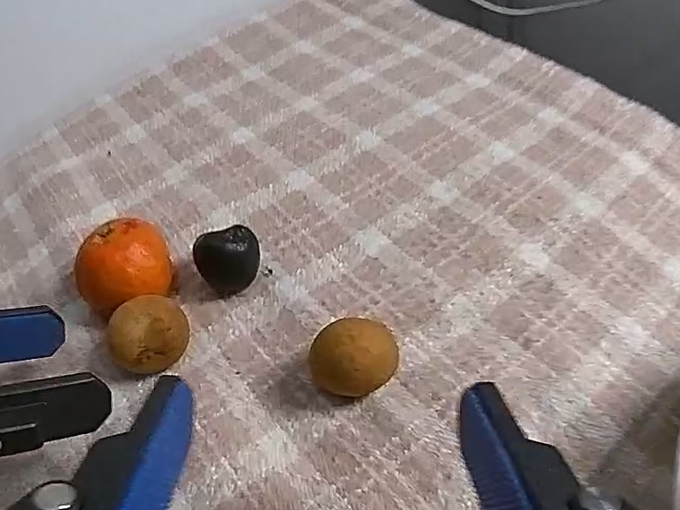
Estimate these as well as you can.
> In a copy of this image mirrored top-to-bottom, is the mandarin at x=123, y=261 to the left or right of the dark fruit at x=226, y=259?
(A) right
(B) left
B
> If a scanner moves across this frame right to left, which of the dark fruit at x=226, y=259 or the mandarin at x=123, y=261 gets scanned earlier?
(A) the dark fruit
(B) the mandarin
A
